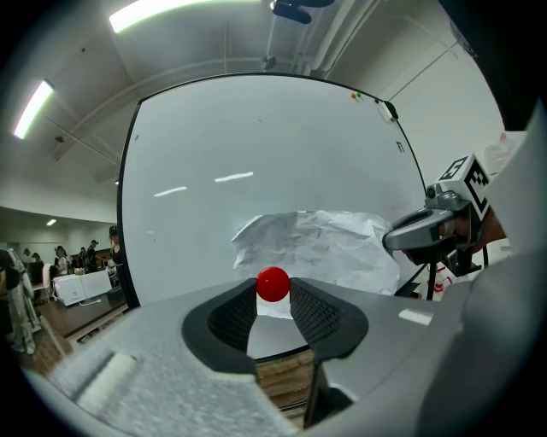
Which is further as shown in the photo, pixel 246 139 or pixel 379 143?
pixel 379 143

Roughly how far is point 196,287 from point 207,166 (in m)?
0.275

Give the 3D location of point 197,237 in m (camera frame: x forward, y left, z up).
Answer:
(0.250, 0.163, -0.044)

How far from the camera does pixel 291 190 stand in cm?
29.1

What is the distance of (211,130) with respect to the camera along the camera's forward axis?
0.910 ft

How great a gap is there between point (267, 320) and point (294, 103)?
61.5cm

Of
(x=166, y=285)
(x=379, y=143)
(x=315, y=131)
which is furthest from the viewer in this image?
(x=379, y=143)

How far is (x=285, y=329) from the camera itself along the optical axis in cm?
25.9

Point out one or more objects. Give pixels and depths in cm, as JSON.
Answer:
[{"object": "small round red magnet", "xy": [273, 284], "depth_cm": 9.9}]

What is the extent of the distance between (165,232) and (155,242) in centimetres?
3.8

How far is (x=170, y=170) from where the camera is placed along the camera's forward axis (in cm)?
25.1

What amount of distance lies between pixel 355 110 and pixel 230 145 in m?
0.522

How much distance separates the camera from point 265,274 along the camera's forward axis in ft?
0.330

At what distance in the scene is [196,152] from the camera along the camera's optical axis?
266 millimetres

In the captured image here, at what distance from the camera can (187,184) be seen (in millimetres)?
256

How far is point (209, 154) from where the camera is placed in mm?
271

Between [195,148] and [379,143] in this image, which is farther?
[379,143]

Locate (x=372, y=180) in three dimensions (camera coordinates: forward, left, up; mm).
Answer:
(346, -315, 117)
